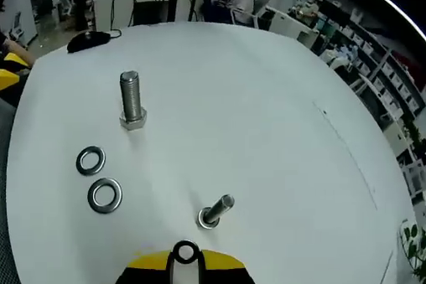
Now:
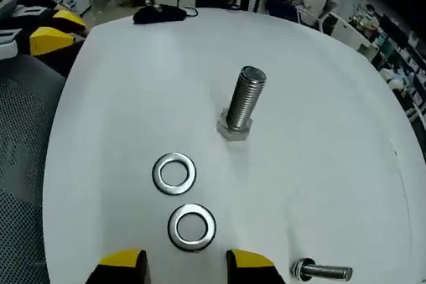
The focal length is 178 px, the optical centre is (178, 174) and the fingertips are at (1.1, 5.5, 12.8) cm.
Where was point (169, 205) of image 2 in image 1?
[88, 182]
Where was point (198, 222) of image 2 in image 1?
[109, 190]
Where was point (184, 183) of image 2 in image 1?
[98, 165]
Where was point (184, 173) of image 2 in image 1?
[98, 158]
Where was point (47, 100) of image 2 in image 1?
[3, 130]
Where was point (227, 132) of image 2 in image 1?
[126, 123]
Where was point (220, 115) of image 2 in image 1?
[122, 112]
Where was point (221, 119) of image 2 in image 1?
[121, 114]
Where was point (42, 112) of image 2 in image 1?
out of view
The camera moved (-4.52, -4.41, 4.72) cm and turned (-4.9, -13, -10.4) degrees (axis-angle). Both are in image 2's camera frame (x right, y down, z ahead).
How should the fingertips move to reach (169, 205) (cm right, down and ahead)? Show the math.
Same point in image 1: (88, 182)
Lens distortion: noticeable, but triangulation still works here
Corrected for the turn = (88, 182) rotated by (4.9, 13, 10.4) degrees = (135, 155)
Parallax in y = 155 - 205 = -50 px
Pixels from centre = 155 - 174 = -19 px
Depth = (focal length * move down - pixels from centre * move ahead) / parallax = (178 * (-4.41) - (-19) * 4.72) / (-50) = (-784.98 - (-89.68)) / (-50) = -695.3 / (-50) = 13.9 cm
Right of the camera = (x - centre x) * depth / focal length = (169 - 178) * 13.9 / 178 = -0.7 cm
Down from the camera = (y - centre y) * depth / focal length = (205 - 174) * 13.9 / 178 = 2.4 cm
From the fingertips = (right, down, depth) - fingertips = (-0.7, 2.4, 13.9) - (1.1, 5.5, 12.8) = (-1.8, -3.1, 1.1) cm
Between the fingers? no
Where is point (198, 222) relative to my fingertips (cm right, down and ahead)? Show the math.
Same point in image 1: (109, 190)
Lens distortion: small
Corrected for the turn = (109, 190) rotated by (4.9, 13, 10.4) degrees = (152, 166)
Parallax in y = 166 - 222 = -56 px
Pixels from centre = 166 - 174 = -8 px
Depth = (focal length * move down - pixels from centre * move ahead) / parallax = (178 * (-4.41) - (-8) * 4.72) / (-56) = (-784.98 - (-37.76)) / (-56) = -747.22 / (-56) = 13.3 cm
Right of the camera ~ 1.5 cm
Down from the camera ~ 3.8 cm
From the fingertips = (right, down, depth) - fingertips = (1.5, 3.8, 13.3) - (1.1, 5.5, 12.8) = (0.4, -1.7, 0.5) cm
Between the fingers? maybe
